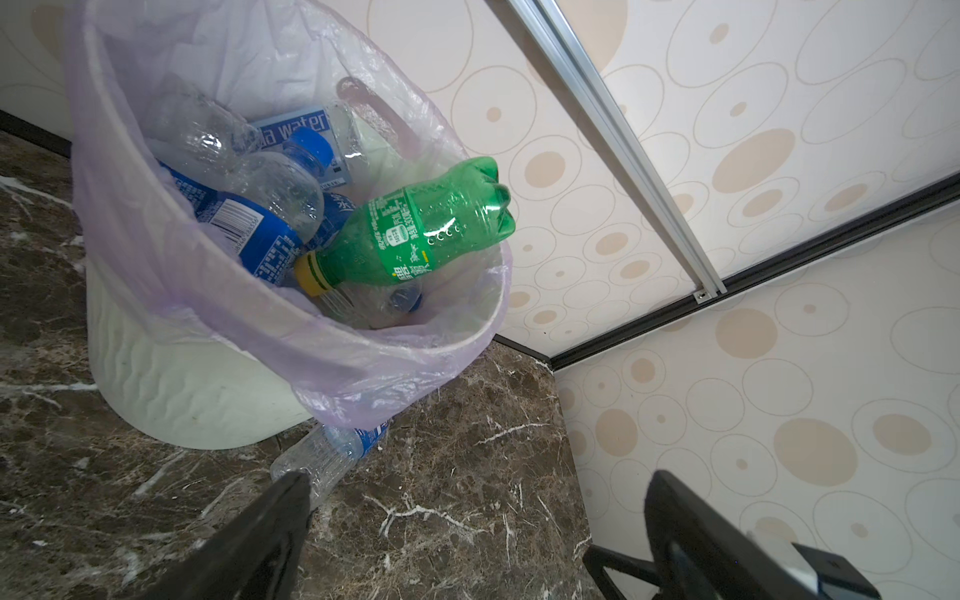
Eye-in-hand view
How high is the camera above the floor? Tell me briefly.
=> The camera is at 42.6 centimetres.
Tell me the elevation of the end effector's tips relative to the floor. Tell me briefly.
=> The tips are 35.2 centimetres up.
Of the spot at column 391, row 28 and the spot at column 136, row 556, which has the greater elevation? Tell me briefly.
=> It's the spot at column 391, row 28.
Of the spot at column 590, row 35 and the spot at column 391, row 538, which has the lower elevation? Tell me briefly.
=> It's the spot at column 391, row 538.
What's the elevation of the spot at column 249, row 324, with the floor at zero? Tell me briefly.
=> It's 28.7 centimetres up.
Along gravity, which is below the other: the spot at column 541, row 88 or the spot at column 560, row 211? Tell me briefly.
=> It's the spot at column 560, row 211.
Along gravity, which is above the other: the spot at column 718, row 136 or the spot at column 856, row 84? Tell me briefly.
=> The spot at column 856, row 84 is higher.
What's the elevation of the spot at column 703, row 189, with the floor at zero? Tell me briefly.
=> It's 47.3 centimetres up.
